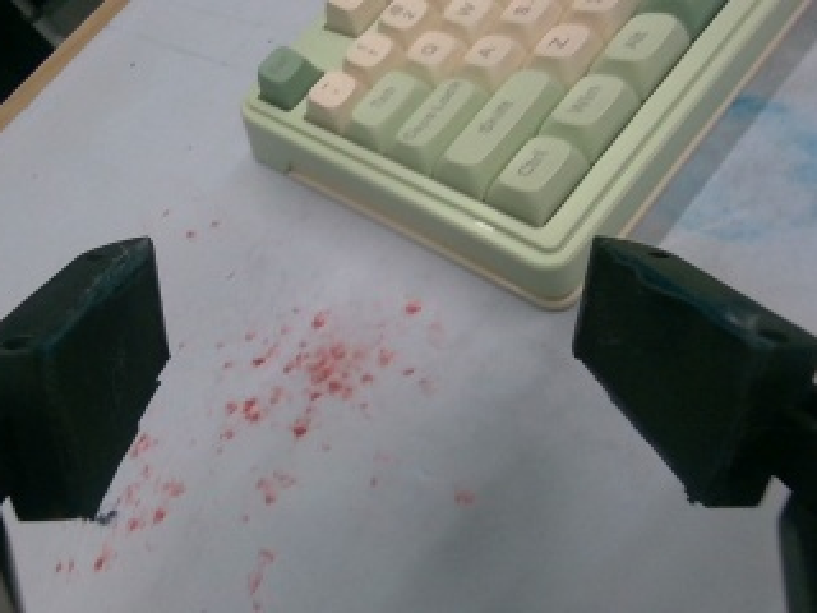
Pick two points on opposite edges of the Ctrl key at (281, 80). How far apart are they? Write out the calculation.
Real size ≈ 2.1 cm
Edge pixels: (264, 101), (302, 56)
Size in pixels = sqrt((302 - 264)^2 + (101 - 56)^2) = 59 px
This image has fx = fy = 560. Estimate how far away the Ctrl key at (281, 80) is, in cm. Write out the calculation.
Depth = focal length * real size / size in pixels = 560 * 2.1 / 59 = 19.9 cm
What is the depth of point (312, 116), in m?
0.189
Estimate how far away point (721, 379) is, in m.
0.072
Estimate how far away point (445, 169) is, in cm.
15.7
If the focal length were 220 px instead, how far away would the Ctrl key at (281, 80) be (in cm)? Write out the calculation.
Depth = focal length * real size / size in pixels = 220 * 2.1 / 59 = 7.8 cm
